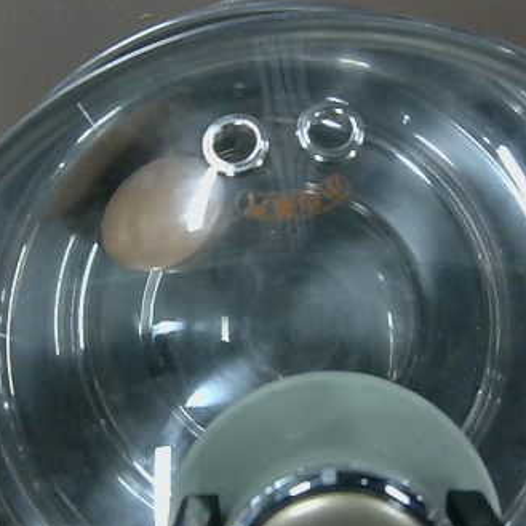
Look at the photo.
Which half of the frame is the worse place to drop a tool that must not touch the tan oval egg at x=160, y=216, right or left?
Left
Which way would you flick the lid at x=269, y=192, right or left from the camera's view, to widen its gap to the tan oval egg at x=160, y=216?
Right
